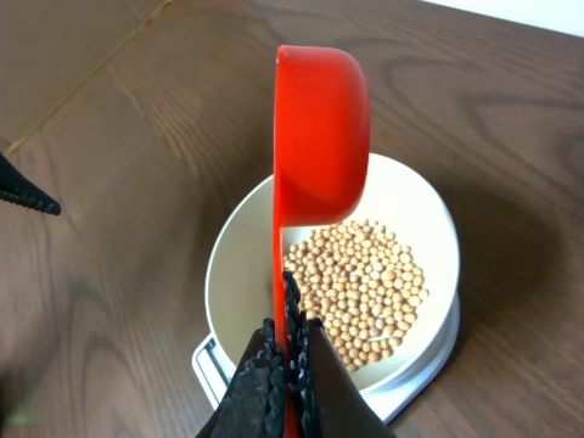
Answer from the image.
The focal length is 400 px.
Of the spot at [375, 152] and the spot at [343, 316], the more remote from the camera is the spot at [375, 152].
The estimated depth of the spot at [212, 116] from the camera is 559mm.
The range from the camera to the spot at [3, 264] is 615mm.
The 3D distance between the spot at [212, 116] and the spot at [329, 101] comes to 490mm.
